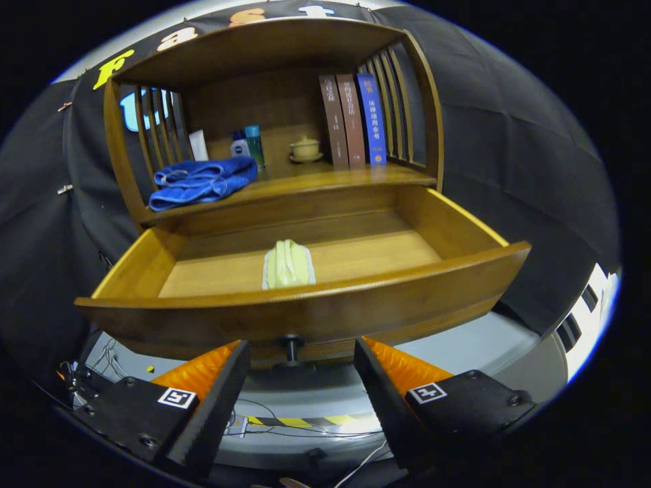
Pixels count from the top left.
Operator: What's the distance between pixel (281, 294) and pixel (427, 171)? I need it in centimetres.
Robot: 35.2cm
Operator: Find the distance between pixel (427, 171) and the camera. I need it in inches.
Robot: 13.6in
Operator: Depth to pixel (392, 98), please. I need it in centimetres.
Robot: 36.2cm
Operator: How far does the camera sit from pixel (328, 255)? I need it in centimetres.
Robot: 36.4cm
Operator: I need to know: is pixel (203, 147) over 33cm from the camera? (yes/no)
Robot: yes
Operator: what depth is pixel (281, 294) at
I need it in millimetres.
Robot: 131mm
